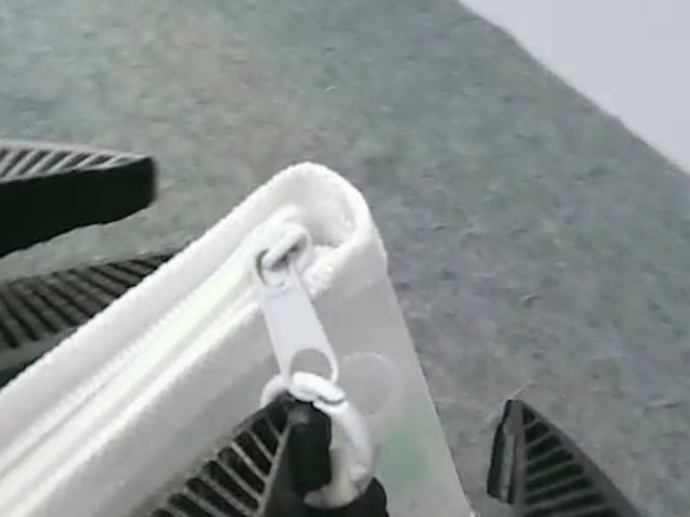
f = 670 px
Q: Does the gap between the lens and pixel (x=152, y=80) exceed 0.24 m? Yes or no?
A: yes
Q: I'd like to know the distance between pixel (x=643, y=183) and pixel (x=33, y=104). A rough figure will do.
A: approx. 0.32 m
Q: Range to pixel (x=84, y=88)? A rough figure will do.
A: approx. 0.35 m
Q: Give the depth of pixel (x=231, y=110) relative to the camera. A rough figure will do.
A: approx. 0.36 m
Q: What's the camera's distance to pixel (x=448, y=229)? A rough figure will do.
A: approx. 0.34 m
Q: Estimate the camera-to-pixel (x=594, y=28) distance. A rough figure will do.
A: approx. 0.41 m
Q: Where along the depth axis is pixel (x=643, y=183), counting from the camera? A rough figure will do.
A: approx. 0.37 m
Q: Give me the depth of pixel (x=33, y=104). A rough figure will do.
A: approx. 0.35 m
